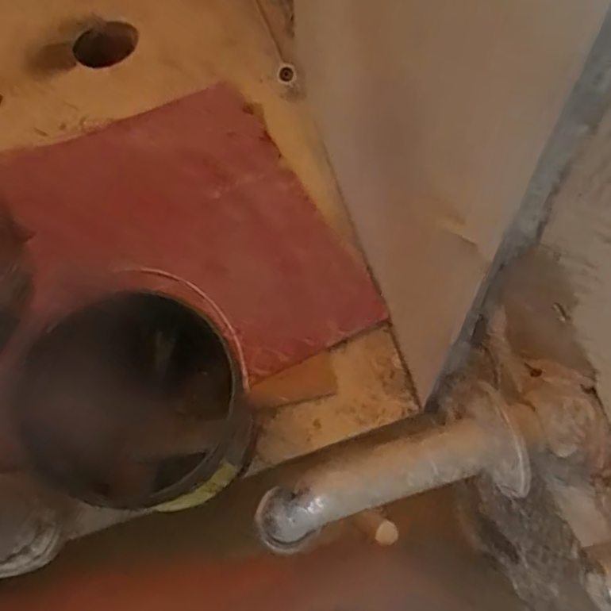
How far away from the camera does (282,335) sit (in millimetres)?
682

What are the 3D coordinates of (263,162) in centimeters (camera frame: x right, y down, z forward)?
(-6.3, -21.1, 81.8)

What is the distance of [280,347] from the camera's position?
2.208 feet

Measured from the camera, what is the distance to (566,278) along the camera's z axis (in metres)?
0.32

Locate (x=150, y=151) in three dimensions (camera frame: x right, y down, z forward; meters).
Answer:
(-0.233, -0.231, 0.832)

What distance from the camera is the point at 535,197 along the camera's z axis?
325 millimetres

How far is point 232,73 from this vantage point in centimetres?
95.2

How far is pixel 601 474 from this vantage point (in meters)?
0.33

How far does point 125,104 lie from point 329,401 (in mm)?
635

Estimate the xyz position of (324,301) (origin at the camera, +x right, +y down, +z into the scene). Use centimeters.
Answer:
(2.5, -0.5, 70.3)

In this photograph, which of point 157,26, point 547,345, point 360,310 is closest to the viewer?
point 547,345

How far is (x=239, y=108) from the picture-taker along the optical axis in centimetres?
85.6

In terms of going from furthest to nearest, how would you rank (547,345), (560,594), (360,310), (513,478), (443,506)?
1. (360,310)
2. (443,506)
3. (560,594)
4. (547,345)
5. (513,478)

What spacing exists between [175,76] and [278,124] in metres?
0.26

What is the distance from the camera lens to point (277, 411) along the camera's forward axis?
642mm

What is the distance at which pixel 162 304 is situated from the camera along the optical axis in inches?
22.15

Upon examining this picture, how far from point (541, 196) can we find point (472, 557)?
0.42 meters

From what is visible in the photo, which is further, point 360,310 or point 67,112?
point 67,112

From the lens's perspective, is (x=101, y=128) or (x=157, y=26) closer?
(x=101, y=128)

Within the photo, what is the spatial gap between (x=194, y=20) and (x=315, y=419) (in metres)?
0.79

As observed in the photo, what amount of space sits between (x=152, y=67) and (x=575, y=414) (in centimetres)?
92.5

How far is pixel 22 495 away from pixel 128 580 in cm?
26.5

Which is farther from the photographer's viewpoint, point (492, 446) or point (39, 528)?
point (39, 528)
